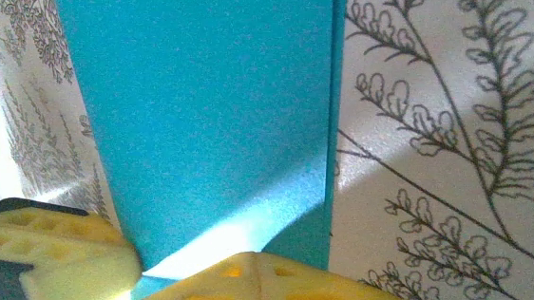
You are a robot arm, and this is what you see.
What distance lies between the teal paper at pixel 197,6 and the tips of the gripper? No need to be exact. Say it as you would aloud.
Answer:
six centimetres
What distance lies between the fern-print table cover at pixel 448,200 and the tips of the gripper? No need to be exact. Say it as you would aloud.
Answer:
five centimetres
